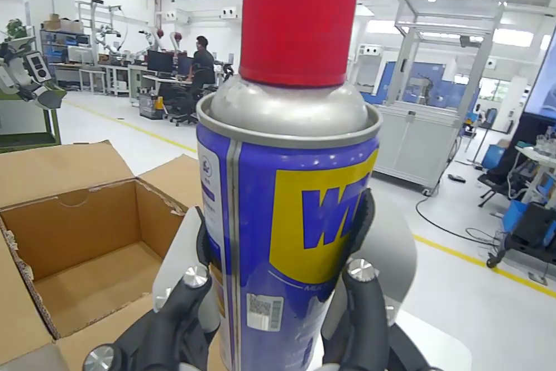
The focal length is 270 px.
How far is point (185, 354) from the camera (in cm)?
7.5
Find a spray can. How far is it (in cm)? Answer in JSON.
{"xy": [287, 141], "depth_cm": 6.8}
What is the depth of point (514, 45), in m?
4.445
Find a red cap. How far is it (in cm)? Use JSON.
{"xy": [297, 12], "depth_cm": 6.3}
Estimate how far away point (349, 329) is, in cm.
7.3
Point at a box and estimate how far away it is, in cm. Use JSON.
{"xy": [64, 260], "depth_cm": 49.1}
